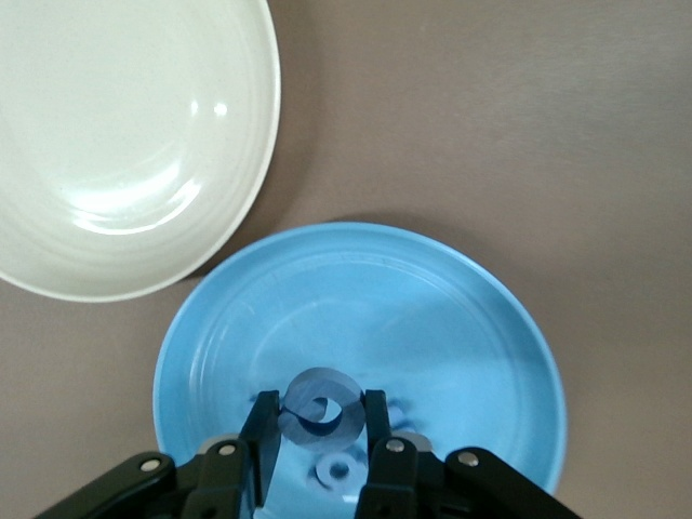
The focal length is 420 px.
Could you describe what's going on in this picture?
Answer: A black two-fingered gripper is over a blue plate, with a blue ring-shaped piece between its fingers and more small blue pieces below. A whitish plate sits partly in view at the upper left, and both plates rest on a plain brownish-grey surface.
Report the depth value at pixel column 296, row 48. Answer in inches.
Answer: 7.9
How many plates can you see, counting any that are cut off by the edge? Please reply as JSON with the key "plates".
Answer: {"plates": 2}
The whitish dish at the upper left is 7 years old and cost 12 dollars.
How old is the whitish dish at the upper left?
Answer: 7 years old
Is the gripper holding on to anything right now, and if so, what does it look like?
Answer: Yes, it has a thick blue ring-shaped object between its fingers.
